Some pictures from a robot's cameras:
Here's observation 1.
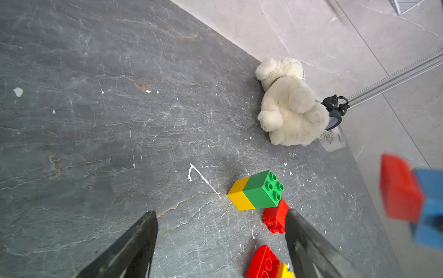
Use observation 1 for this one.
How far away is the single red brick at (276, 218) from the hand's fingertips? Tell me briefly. I'd put it at 19.5cm.
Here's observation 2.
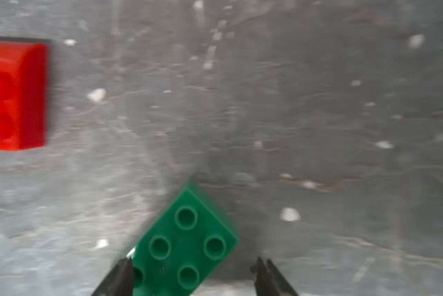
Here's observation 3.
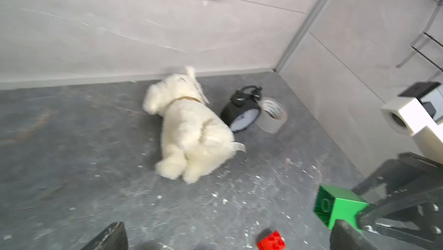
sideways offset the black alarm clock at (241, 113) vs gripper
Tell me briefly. 3.3cm right or so.
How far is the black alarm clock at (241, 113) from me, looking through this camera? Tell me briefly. 50.1cm.
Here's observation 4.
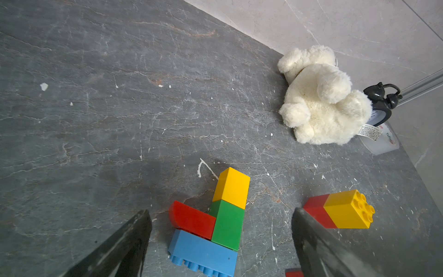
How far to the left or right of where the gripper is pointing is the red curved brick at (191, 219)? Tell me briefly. About 2.9cm left, I think.
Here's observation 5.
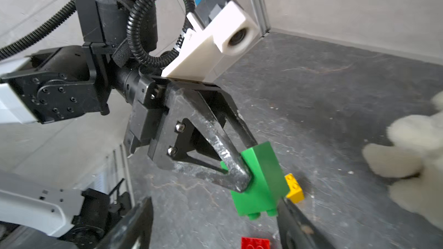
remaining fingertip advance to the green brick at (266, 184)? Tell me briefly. Still 2.6cm.
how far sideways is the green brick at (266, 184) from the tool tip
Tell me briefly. About 3.2cm right.
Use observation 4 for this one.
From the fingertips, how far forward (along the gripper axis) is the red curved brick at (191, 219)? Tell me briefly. 3.9cm ahead.
